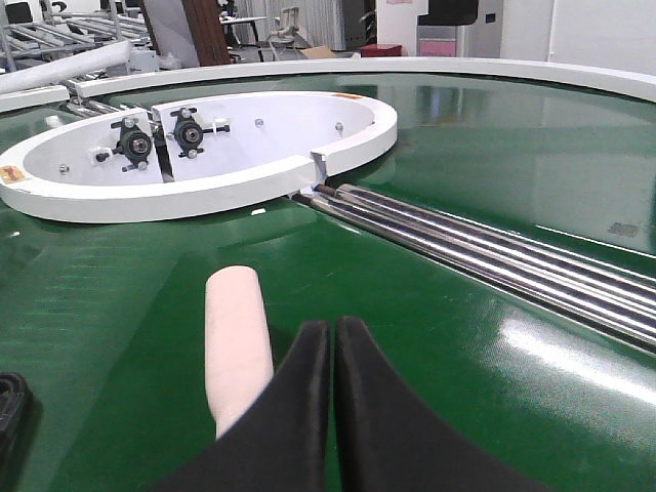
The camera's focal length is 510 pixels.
Q1. Which would the camera see as farther away: the spot at pixel x=571, y=365 or the spot at pixel x=177, y=193?
A1. the spot at pixel x=177, y=193

Q2. From where this photo was taken, how far away is the spot at pixel x=506, y=442? Report lengths in millimeters.
A2. 290 millimeters

Q3. The spot at pixel x=142, y=127 or the spot at pixel x=441, y=442, which one's closer?
A3. the spot at pixel x=441, y=442

Q4. distance from camera to the spot at pixel x=52, y=91? Report lengths in millimeters.
A4. 1389 millimeters

Q5. How far away from the viewer does the spot at pixel x=171, y=290 sit? Report lengths in millimeters.
A5. 464 millimeters

Q6. What's the 3D distance the spot at pixel x=441, y=442 to the spot at pixel x=142, y=127? Report lengths in millimeters.
A6. 1057 millimeters

